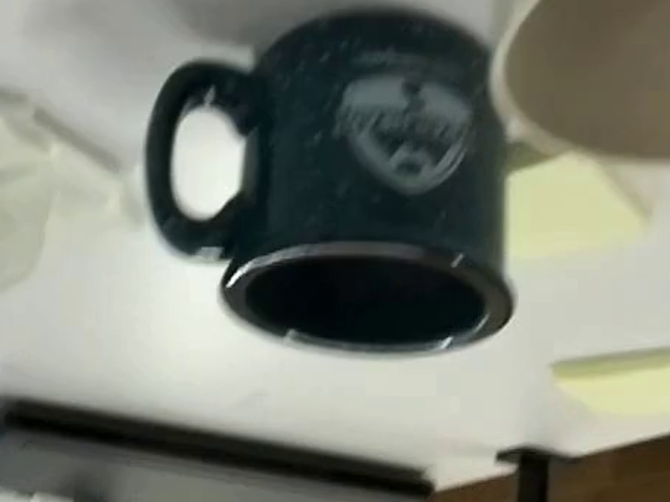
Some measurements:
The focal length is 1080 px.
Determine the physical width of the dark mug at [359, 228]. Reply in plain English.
The dark mug at [359, 228] has a width of 119 mm.

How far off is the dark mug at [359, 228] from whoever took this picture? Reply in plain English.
The estimated depth of the dark mug at [359, 228] from the camera is 332 mm.

